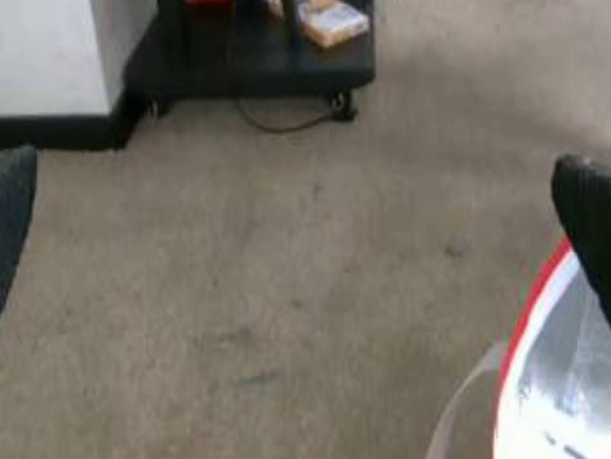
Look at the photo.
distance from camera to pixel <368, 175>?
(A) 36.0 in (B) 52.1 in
(A)
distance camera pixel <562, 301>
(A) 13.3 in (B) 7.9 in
(A)
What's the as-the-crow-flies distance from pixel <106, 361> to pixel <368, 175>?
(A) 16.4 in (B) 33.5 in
(A)
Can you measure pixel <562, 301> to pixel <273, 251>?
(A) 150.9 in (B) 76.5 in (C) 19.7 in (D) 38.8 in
(C)
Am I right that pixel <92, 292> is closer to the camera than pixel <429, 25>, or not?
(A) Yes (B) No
(A)
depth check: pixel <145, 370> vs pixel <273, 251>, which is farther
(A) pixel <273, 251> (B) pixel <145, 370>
(A)
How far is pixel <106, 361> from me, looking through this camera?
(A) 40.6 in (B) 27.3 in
(B)
